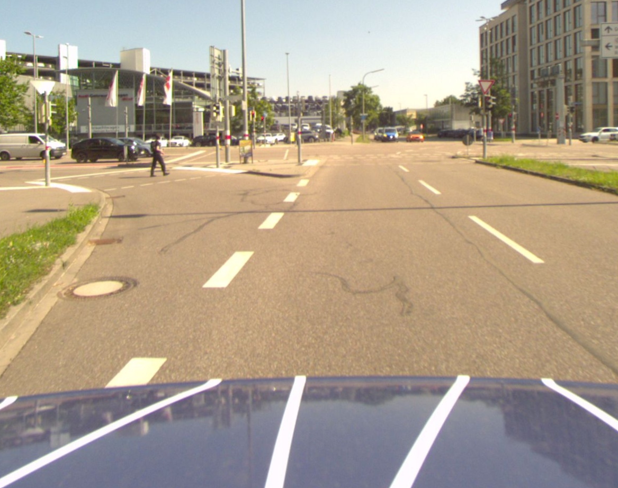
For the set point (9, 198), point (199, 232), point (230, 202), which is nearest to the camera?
point (199, 232)

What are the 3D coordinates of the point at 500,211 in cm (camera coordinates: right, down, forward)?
(383, -69, 984)

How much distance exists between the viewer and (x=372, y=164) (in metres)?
23.7

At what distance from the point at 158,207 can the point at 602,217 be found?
934 cm

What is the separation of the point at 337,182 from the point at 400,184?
81.3 inches

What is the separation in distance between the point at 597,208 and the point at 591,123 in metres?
62.7

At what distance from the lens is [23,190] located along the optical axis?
55.2 feet

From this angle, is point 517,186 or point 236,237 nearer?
point 236,237

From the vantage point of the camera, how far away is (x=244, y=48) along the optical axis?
2355cm

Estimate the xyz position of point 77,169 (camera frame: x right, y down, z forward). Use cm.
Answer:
(-1293, -412, 2633)

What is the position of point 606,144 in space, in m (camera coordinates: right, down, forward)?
(24.41, -8.23, 39.22)

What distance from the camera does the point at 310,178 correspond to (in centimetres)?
1692

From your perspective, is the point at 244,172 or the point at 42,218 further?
the point at 244,172

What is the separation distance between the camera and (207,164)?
26331 millimetres

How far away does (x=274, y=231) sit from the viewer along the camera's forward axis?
28.1 feet

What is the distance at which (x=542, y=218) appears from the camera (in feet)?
29.4

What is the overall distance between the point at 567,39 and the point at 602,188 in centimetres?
6701

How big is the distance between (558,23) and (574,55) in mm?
7618

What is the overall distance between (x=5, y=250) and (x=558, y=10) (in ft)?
261

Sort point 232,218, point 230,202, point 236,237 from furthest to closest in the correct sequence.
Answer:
point 230,202
point 232,218
point 236,237

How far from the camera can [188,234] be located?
8513mm

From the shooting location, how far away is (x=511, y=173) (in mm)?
16877

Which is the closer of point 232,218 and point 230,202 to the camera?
point 232,218
